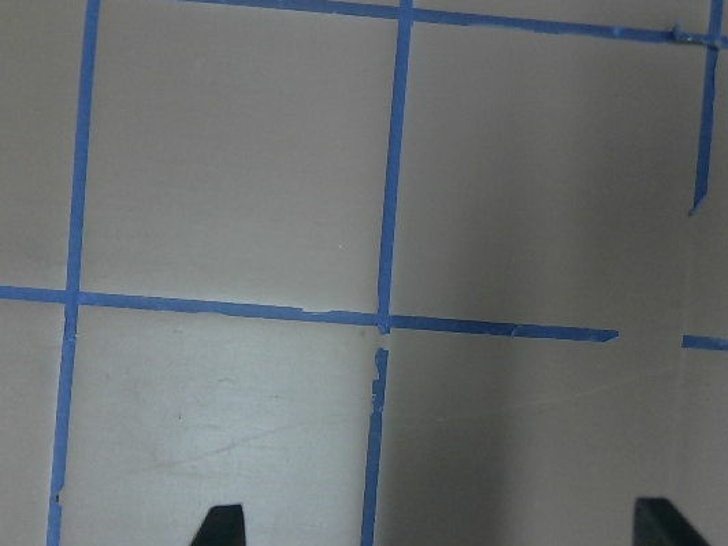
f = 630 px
Question: Is the spot at pixel <727, 111> more distant from the camera than 0.4 m? (yes/no)
Answer: Yes.

Question: what is distance of the spot at pixel <308, 535> to the camera
I need it in m.
Answer: 0.496

Question: The spot at pixel <478, 136> — depth, in m?
Answer: 0.497

Question: How far off is the spot at pixel <695, 288> from the spot at pixel <727, 111>, in m?
Answer: 0.143

Question: Guess how far the spot at pixel <693, 330> is from the lens. I need it in m.
Answer: 0.493

Question: what depth is the spot at pixel <695, 288> at
I need it in m.
Answer: 0.493

Question: Tell me the distance from the camera to the spot at pixel <352, 236>. I need it in m.
Answer: 0.498

